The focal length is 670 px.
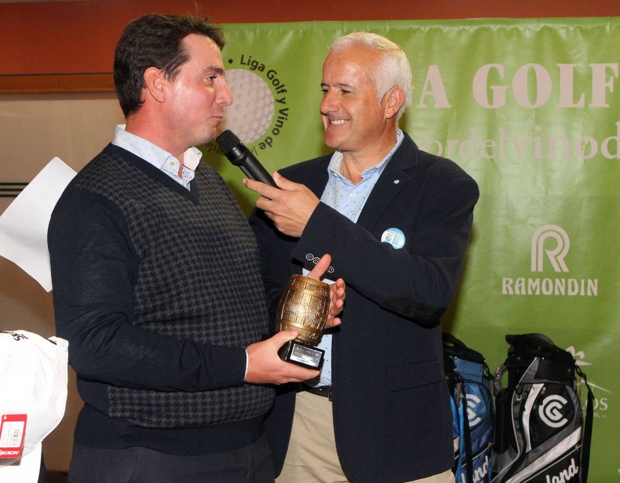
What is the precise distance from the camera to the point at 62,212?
1397 mm

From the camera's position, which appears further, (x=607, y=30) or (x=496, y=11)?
(x=496, y=11)

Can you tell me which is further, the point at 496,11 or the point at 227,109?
the point at 496,11

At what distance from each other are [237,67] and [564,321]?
2.15 metres

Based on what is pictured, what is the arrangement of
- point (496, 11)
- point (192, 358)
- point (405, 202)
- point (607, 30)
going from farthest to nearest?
point (496, 11) > point (607, 30) > point (405, 202) > point (192, 358)

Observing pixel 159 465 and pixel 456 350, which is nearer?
pixel 159 465

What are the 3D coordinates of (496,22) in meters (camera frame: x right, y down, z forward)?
(0.95, -1.12, 3.41)

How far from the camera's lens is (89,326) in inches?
52.4

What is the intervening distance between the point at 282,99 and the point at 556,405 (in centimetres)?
207

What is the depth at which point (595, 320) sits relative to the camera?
3.39m

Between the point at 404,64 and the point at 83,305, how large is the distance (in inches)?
48.1

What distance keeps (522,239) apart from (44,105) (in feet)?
10.9

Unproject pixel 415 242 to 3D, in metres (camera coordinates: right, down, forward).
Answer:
(0.28, 0.00, 1.79)

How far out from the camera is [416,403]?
5.82ft

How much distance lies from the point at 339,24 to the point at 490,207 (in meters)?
1.23

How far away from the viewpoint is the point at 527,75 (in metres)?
3.41

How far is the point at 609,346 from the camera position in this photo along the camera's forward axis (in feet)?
11.1

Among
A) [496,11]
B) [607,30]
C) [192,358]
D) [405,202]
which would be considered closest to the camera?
[192,358]

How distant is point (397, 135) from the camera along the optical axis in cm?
208

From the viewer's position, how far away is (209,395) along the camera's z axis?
1.49 metres

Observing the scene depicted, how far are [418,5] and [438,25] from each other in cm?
111

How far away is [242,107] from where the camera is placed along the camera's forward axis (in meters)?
3.54

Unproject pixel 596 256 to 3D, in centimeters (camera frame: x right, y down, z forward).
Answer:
(145, 8, 339)
